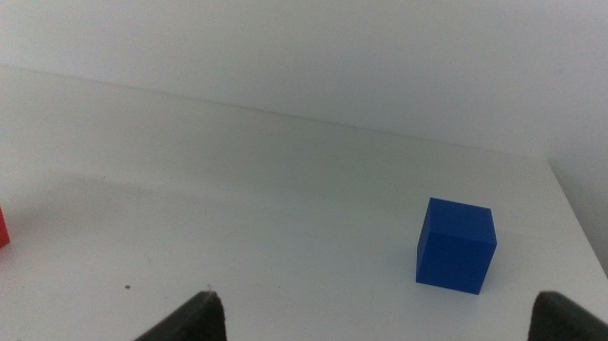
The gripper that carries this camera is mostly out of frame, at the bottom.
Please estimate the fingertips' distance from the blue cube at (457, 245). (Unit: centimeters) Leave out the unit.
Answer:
25.1
